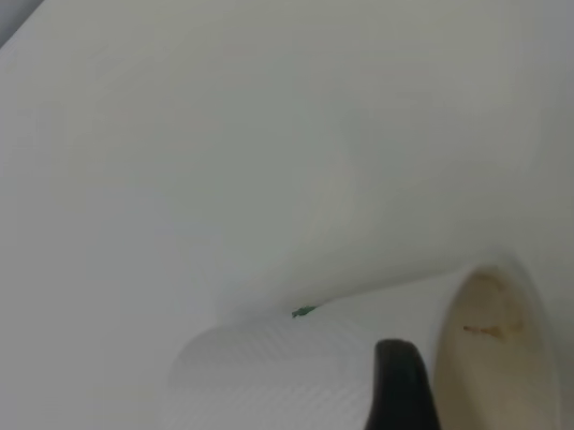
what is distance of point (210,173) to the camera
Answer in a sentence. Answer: From the lens, point (210,173) is about 32.6 cm away.
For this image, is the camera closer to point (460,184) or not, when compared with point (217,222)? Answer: Yes
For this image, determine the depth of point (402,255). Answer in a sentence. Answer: By my estimate, point (402,255) is 26.7 cm from the camera.
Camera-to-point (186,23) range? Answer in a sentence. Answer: In camera coordinates, point (186,23) has a depth of 34.1 cm.
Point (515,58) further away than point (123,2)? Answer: No
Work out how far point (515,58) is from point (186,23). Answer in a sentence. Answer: The vector from point (515,58) to point (186,23) has a length of 16.9 cm.
